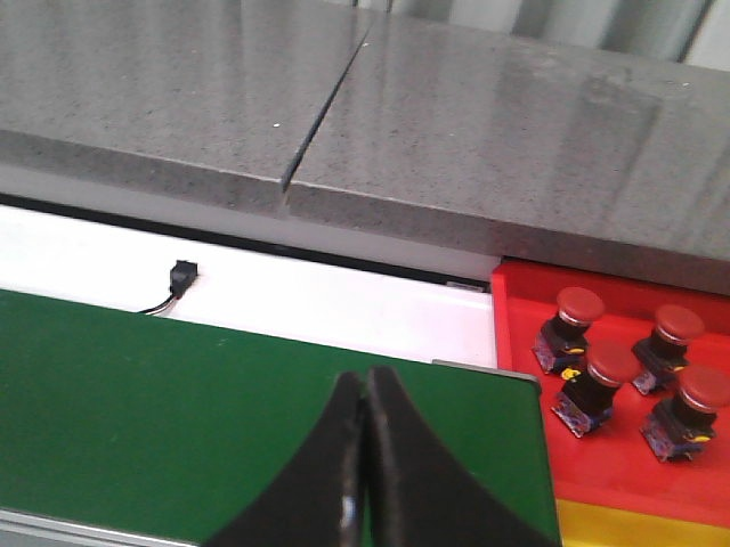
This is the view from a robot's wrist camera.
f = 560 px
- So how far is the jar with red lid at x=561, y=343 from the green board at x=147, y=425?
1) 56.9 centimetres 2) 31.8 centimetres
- 2
